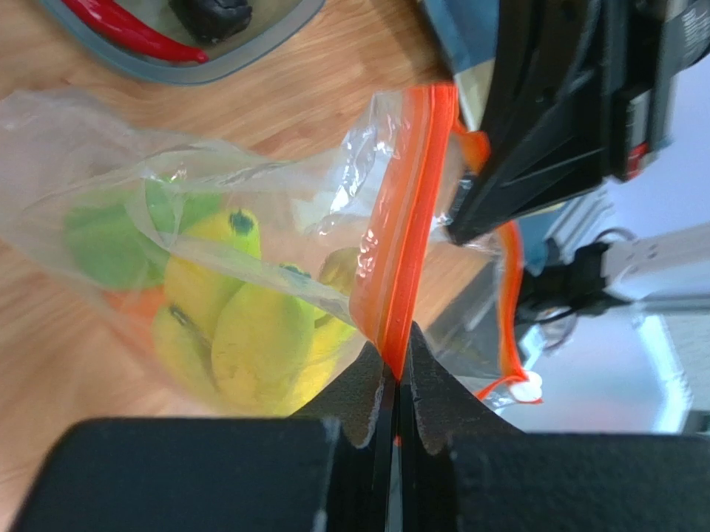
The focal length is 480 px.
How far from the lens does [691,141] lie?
72.7 centimetres

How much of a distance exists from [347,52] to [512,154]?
0.397 meters

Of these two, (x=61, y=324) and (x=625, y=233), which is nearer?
(x=61, y=324)

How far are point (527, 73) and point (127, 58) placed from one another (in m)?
0.292

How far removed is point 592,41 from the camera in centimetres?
17.0

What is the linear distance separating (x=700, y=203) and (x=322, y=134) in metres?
0.675

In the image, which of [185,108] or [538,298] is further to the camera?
[538,298]

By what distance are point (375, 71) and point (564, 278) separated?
359 mm

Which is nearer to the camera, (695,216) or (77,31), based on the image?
(77,31)

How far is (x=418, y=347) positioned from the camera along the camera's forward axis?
11.7cm

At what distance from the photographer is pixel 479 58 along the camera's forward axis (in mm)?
547

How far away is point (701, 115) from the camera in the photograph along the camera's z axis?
699 millimetres

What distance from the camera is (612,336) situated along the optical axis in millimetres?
823

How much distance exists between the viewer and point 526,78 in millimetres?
195

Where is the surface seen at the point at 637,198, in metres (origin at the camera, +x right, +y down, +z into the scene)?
(0.519, -0.125, 0.834)

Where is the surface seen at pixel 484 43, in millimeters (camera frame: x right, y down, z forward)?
(148, -254, 537)

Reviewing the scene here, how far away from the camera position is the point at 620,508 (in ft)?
0.093
